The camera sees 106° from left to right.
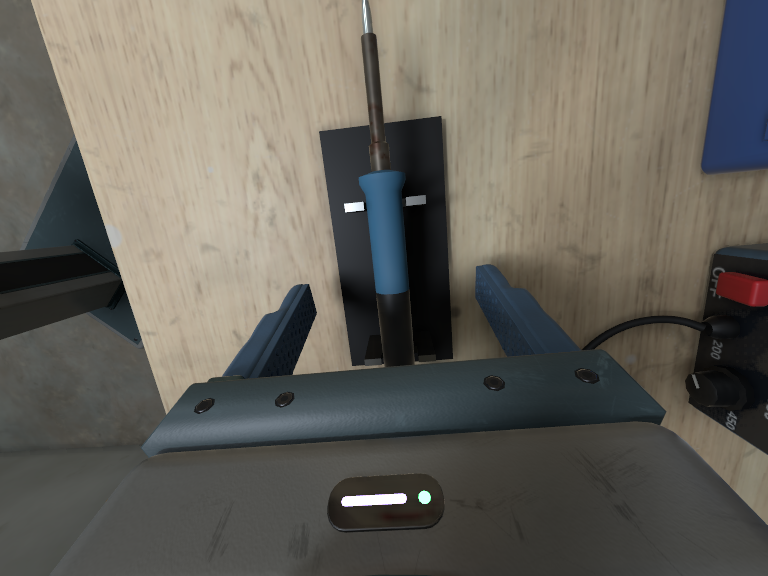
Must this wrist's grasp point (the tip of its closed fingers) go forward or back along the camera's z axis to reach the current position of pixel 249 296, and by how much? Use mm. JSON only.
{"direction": "forward", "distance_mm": 36}

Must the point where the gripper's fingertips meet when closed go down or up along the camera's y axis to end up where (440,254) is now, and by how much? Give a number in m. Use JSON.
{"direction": "up", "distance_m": 0.022}

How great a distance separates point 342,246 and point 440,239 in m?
0.061

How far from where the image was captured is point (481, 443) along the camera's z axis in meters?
0.055

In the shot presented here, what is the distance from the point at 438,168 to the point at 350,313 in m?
0.105

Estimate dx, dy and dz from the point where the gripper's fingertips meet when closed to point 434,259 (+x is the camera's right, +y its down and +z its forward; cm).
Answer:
(2.7, -1.9, 1.9)

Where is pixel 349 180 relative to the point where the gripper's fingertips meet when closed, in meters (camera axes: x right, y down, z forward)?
(-0.025, -0.065, 0.009)

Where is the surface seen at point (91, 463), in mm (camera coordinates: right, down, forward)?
(-1260, 756, 1251)

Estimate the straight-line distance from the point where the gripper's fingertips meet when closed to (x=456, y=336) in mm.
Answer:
67

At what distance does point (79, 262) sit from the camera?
0.791 meters

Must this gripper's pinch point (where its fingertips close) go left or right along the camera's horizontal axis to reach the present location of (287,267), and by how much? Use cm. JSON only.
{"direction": "left", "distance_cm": 6.9}

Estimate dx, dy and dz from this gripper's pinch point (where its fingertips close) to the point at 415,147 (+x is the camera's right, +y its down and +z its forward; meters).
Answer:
(0.013, -0.082, 0.003)

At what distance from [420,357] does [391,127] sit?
131mm

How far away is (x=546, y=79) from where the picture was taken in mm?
161

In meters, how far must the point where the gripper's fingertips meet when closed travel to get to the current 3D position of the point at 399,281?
0.017

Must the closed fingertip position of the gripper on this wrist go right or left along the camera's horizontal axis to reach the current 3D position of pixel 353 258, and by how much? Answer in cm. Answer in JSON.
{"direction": "left", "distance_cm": 2.4}

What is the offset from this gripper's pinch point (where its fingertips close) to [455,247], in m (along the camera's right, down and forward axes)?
(0.041, -0.027, 0.022)

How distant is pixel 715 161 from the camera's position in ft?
0.518

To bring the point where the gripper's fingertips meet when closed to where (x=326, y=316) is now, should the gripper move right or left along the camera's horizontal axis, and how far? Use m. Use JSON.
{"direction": "left", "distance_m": 0.045}

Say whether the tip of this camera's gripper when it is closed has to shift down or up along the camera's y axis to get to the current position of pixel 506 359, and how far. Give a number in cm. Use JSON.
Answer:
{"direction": "down", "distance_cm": 1.7}
